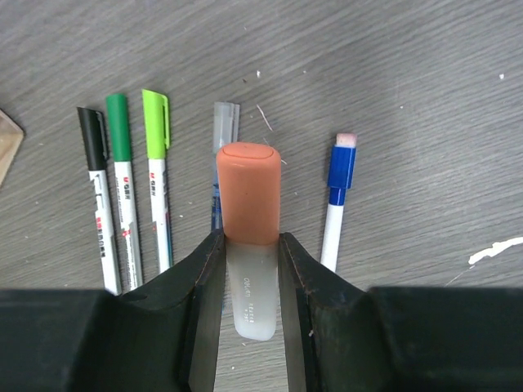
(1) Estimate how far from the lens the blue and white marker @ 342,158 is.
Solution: 7 inches
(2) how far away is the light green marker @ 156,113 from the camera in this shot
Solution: 8 inches
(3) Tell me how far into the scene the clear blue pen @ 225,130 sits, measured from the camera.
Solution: 7 inches
